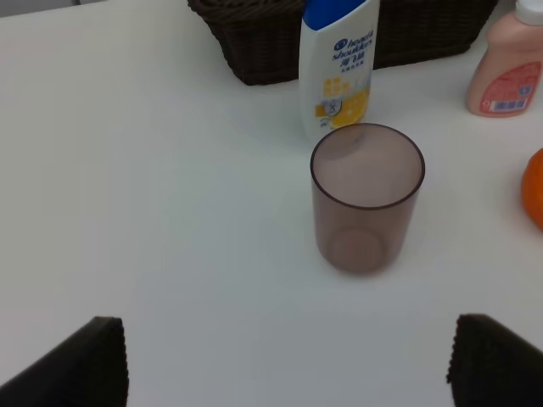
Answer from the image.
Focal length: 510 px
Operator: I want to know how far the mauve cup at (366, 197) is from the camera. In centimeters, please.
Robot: 36.9cm
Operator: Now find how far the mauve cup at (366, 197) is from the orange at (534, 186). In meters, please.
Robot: 0.129m
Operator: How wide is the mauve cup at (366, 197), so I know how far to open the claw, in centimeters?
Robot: 6.7cm
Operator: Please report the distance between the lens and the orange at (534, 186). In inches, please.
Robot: 15.2in
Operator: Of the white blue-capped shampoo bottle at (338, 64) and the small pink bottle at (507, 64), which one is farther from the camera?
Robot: the small pink bottle
